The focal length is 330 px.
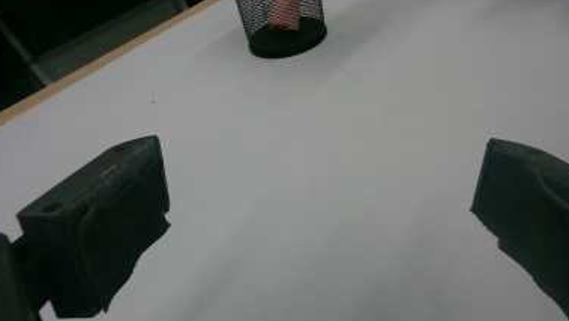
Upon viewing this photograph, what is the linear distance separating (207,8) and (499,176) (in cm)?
50.0

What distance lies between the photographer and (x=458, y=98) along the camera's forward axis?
0.723 feet

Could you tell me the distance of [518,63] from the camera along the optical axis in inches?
9.18

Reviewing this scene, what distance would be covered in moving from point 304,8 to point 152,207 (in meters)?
0.271

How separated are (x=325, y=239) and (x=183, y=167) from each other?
0.391 feet

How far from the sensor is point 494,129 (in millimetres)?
193

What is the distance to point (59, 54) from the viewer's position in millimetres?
1472

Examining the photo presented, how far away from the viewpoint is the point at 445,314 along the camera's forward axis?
12.8 cm

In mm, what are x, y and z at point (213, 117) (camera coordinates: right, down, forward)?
(-58, -35, 270)

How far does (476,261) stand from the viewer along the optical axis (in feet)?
0.460

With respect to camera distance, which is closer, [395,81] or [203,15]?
[395,81]

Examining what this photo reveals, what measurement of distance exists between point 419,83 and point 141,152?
0.717 feet

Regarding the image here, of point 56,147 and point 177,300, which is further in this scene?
point 56,147

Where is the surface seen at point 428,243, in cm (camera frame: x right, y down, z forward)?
(6.9, 4.0, 15.2)

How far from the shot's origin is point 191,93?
307 mm

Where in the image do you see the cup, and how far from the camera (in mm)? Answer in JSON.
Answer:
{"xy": [279, 18], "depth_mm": 304}

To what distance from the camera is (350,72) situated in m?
0.272

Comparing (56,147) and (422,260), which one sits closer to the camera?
(422,260)
